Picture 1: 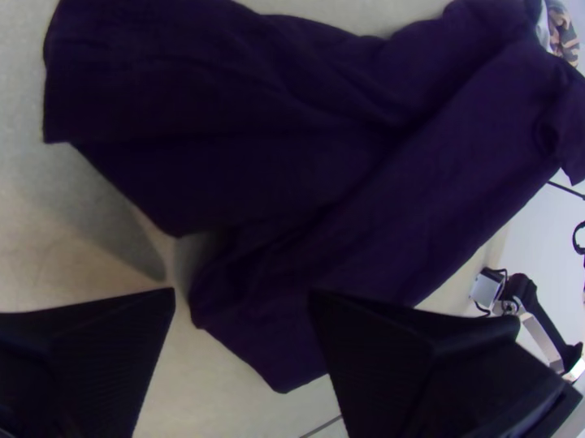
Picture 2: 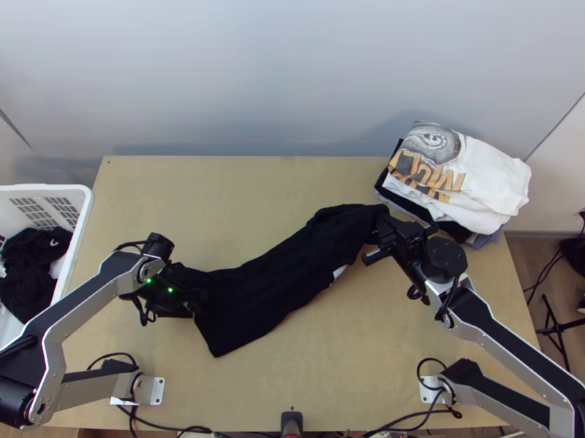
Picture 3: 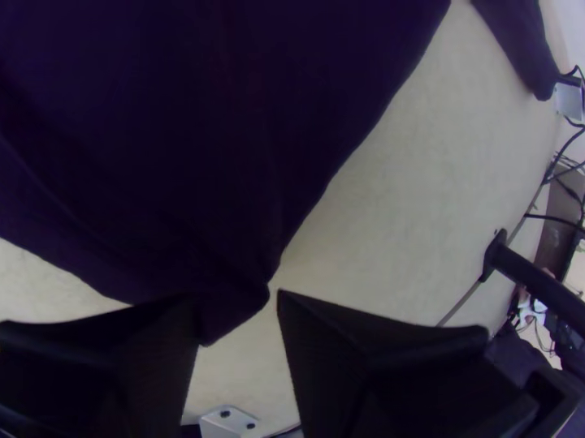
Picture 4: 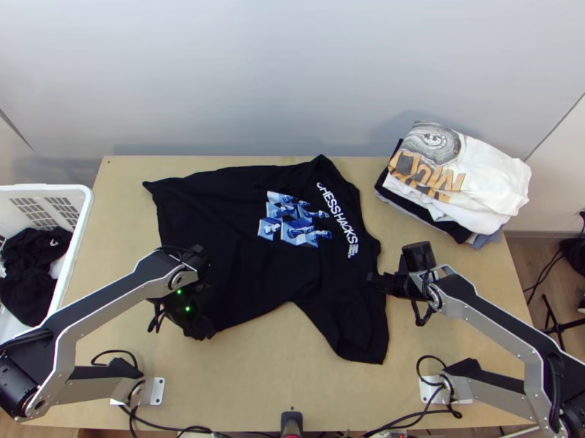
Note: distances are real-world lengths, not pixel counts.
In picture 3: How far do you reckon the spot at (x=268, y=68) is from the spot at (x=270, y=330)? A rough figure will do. About 5 inches.
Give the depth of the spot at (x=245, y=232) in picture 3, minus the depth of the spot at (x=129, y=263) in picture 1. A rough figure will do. 1 inch.
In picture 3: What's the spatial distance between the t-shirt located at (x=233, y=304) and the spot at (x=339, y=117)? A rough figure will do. About 4 inches.
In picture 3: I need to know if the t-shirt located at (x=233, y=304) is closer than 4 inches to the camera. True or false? False.
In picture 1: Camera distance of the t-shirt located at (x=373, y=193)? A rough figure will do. About 5 inches.
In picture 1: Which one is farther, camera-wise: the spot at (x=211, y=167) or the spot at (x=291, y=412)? The spot at (x=291, y=412).
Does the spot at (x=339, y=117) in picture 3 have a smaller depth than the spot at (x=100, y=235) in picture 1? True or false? False.
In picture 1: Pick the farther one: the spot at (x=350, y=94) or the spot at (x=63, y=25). The spot at (x=350, y=94).
